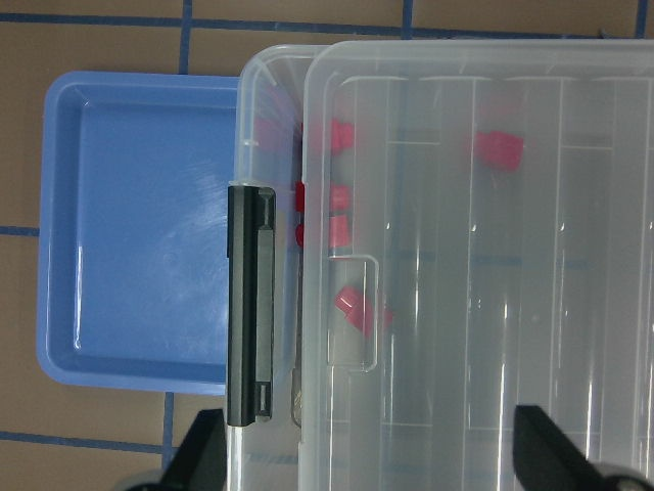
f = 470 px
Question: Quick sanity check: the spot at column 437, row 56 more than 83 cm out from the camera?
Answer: no

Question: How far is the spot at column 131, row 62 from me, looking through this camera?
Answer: 52.1 cm.

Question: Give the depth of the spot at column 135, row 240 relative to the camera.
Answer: I'd estimate 52.7 cm.

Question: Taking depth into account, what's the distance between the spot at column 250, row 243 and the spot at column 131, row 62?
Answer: Roughly 31.0 cm in a straight line.

